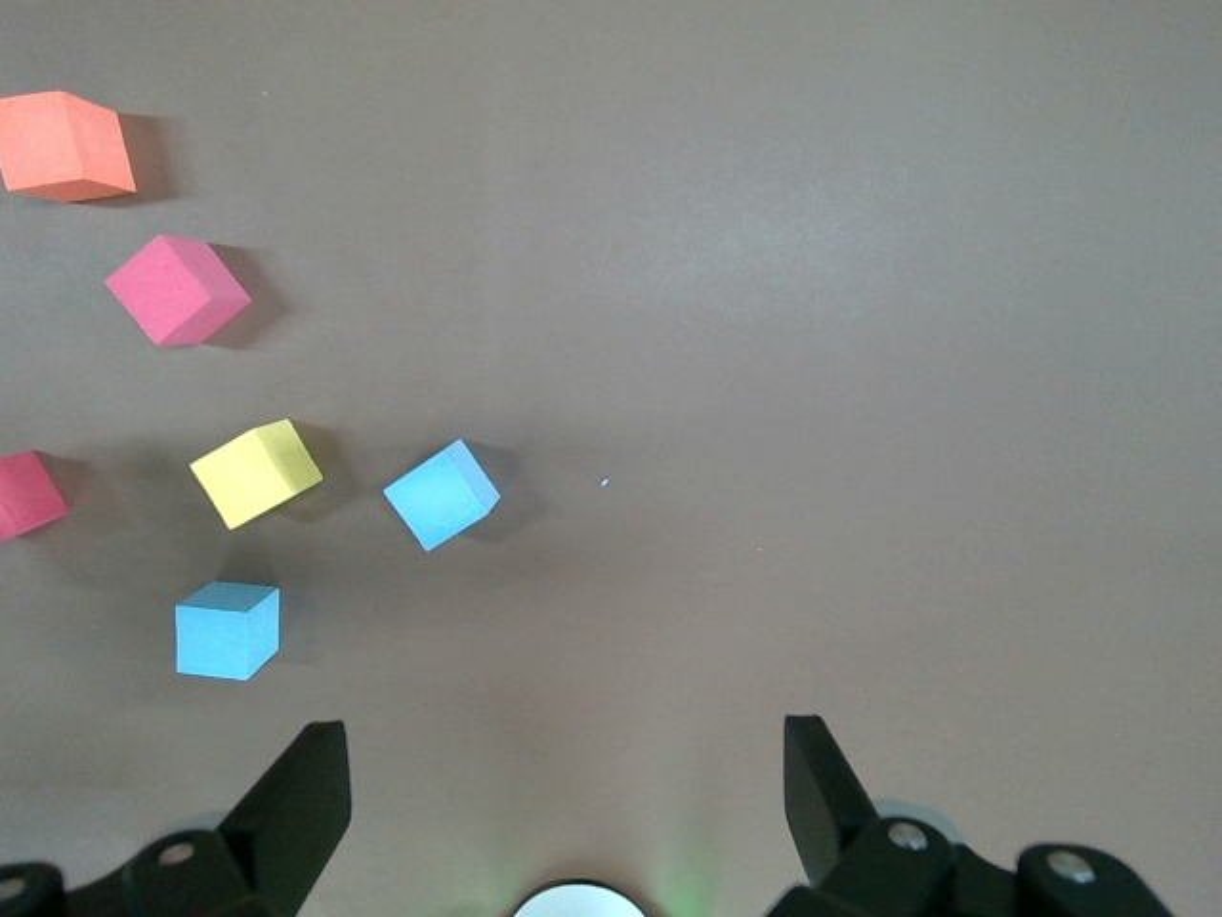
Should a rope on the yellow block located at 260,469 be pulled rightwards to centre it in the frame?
Yes

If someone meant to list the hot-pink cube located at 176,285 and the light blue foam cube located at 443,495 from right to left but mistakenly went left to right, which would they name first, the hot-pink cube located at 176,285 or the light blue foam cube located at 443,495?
The hot-pink cube

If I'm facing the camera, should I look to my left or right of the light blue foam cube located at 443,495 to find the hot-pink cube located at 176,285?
Right

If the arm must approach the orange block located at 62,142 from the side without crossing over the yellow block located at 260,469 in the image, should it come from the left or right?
Left

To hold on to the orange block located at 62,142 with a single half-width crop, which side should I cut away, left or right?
Right

